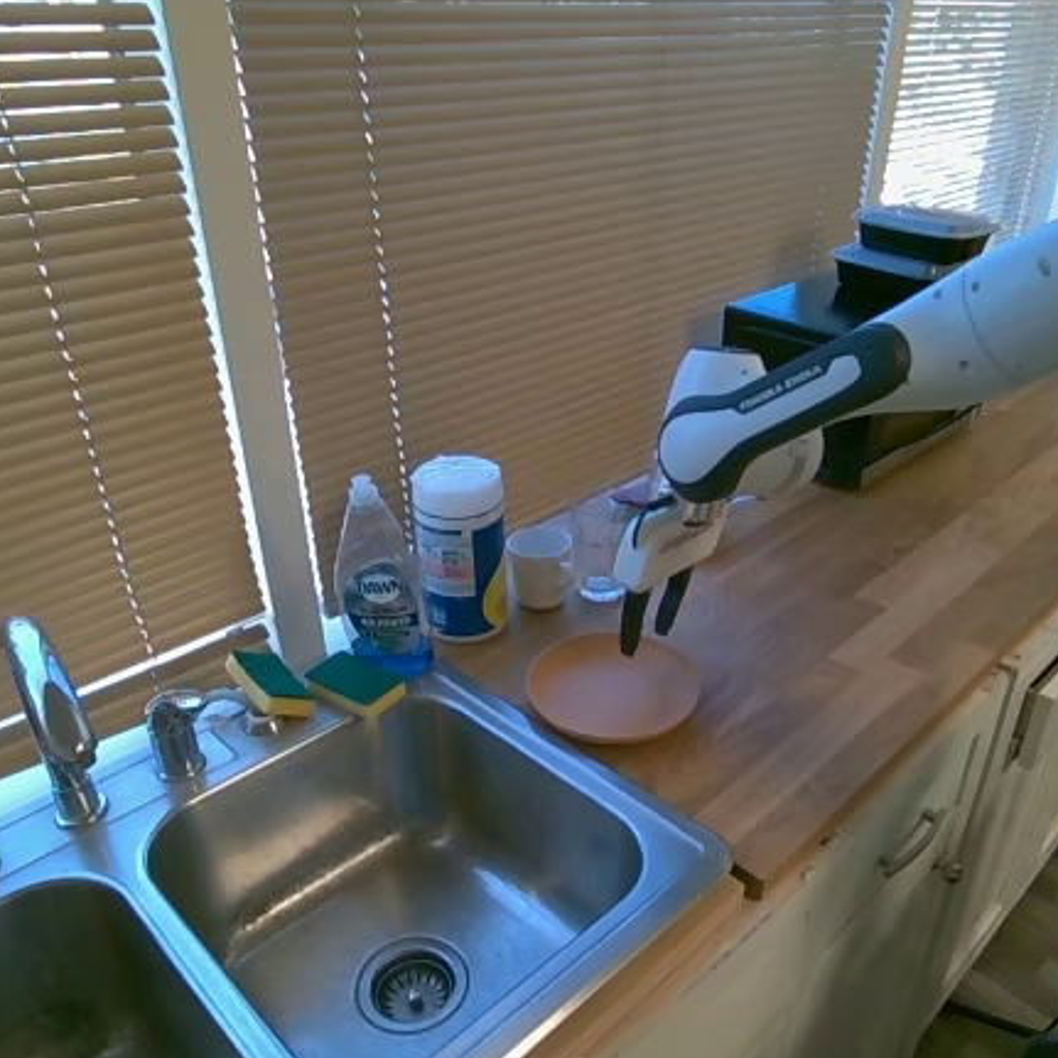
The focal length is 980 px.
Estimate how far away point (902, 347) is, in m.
0.79
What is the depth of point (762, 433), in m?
0.86
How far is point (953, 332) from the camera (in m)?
0.77
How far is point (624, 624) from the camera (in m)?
1.10
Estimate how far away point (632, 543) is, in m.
1.02
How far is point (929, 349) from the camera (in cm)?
78.1
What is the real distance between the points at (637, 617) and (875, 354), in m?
0.41
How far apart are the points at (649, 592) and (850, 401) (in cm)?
34.4
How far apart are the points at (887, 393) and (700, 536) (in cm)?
35.8
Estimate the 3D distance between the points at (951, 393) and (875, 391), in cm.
6.2
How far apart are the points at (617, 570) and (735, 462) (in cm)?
20.4
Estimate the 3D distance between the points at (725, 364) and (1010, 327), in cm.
30.1
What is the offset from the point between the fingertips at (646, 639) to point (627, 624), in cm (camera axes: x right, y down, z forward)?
-2.8, -2.0, -5.4
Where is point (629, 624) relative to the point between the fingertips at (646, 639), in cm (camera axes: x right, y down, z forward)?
-2.5, -2.0, -5.6
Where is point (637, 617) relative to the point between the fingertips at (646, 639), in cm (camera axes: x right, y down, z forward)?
-1.8, -2.9, -6.7
